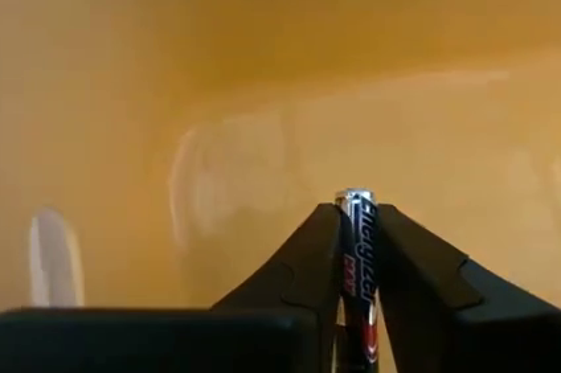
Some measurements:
Input: how far is the yellow bin at (x=172, y=97) off the gripper centerline, left or right?
Output: Left by 2.1 inches
Input: Measure how far the battery at (x=357, y=348) is from the gripper's fingertips.
Output: 1.2 inches
Input: Project the fingertip-to-yellow bin at (x=172, y=97) vector onto the approach axis: how long is it?
Output: 1.1 inches
Input: From the hand camera, give the yellow bin at (x=172, y=97)'s vertical offset from the gripper centerline.
Output: Up by 1.1 inches
